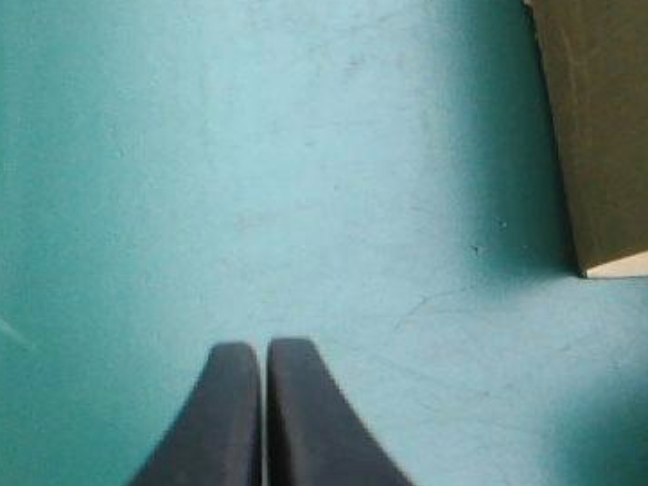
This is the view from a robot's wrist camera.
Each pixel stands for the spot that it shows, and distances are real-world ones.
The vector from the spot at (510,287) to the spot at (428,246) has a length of 3.3 centimetres.
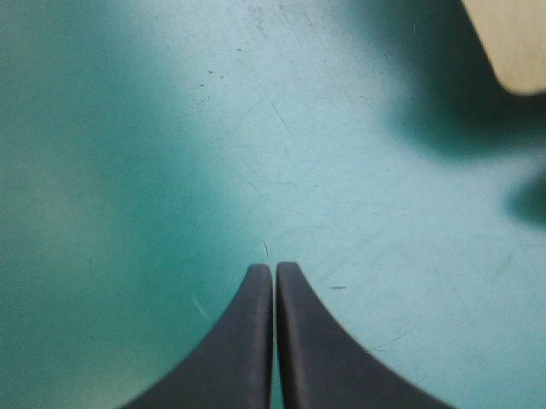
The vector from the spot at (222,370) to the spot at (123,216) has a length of 24.2 centimetres.
